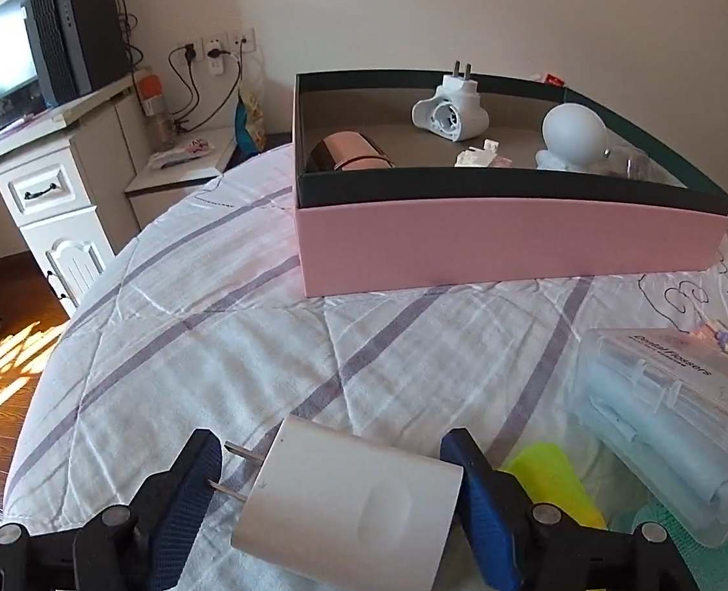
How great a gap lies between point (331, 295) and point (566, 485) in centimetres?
12.6

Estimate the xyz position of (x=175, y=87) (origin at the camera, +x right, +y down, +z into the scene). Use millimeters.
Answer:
(-601, -711, 1091)

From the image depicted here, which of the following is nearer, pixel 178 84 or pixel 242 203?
pixel 242 203

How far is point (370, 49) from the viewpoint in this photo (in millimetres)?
1122

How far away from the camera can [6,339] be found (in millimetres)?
1096

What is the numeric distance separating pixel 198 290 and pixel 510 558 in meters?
0.169

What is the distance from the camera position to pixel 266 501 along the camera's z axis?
8.4 cm

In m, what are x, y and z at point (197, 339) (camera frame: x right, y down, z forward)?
(-0.070, 0.018, 0.156)

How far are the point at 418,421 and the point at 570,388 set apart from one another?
0.064 m

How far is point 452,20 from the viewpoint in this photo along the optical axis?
3.493 feet

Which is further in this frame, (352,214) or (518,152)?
(518,152)

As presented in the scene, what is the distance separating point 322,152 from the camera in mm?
203

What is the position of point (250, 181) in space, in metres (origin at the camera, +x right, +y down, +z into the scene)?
(-0.079, -0.083, 0.270)

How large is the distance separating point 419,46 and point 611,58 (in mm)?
783

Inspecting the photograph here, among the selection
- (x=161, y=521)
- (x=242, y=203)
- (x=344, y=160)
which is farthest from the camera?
(x=242, y=203)

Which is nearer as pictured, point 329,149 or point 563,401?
point 563,401

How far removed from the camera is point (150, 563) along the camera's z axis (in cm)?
5.3

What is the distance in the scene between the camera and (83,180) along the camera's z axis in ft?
2.475

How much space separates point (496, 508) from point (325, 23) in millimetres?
1344

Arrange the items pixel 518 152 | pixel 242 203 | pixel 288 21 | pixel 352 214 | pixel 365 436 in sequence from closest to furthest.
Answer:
pixel 365 436, pixel 352 214, pixel 242 203, pixel 518 152, pixel 288 21

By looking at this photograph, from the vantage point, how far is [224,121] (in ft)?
3.948

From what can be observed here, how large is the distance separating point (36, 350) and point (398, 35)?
1641 mm

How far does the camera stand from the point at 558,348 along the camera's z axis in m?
0.157
